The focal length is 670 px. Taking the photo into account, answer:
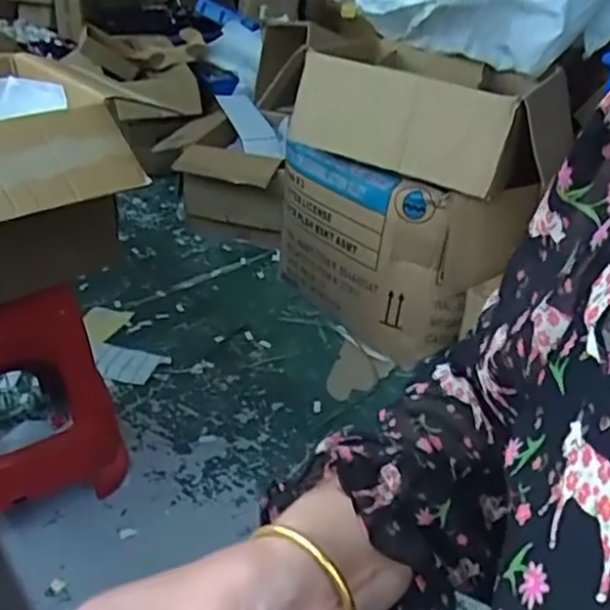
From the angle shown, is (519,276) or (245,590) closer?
(245,590)

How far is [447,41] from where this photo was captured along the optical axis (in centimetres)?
164.5

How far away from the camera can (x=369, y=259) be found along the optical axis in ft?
5.610

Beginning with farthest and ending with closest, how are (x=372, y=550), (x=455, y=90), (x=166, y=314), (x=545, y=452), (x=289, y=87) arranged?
(x=166, y=314), (x=289, y=87), (x=455, y=90), (x=372, y=550), (x=545, y=452)

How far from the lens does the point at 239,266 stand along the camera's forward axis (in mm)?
2216

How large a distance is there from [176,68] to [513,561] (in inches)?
100.25

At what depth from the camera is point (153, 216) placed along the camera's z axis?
8.118 ft

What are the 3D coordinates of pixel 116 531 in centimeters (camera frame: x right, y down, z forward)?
(-36.7, 44.0, 134.6)

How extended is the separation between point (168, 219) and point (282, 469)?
4.057 ft

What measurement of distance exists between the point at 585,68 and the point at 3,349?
149.0 cm

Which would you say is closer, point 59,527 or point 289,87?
point 59,527

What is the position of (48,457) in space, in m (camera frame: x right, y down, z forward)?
(-0.480, 0.285, 1.284)

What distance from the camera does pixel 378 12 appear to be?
1.587 m

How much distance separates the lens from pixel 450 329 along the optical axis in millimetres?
1669

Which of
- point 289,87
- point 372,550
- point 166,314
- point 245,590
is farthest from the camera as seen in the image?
point 166,314

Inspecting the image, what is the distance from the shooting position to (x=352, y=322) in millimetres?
1811

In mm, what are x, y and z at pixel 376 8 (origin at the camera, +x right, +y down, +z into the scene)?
(173, -715, 1585)

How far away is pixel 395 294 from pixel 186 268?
79.8cm

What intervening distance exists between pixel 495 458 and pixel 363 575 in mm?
103

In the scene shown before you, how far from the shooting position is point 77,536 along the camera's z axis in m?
1.326

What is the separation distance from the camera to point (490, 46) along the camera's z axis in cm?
162.8

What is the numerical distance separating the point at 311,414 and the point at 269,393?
13.6 cm

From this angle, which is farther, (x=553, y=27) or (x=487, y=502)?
(x=553, y=27)
